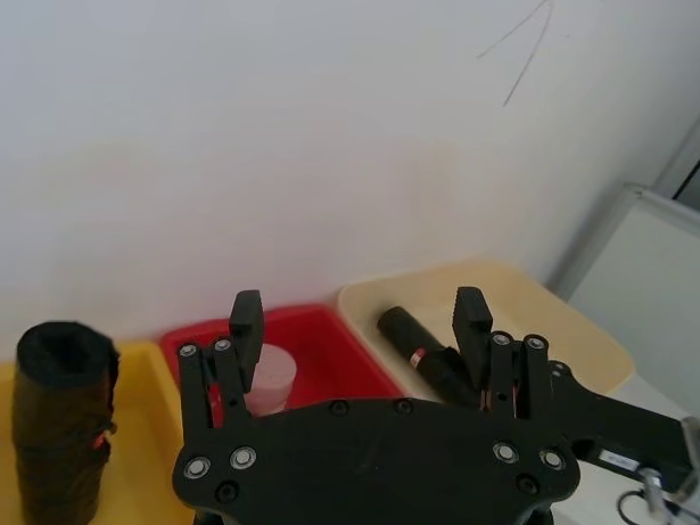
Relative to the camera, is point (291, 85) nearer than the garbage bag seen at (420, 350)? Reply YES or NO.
YES
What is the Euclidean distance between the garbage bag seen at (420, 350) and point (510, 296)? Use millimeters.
226 mm
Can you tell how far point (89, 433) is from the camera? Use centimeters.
25.6 cm
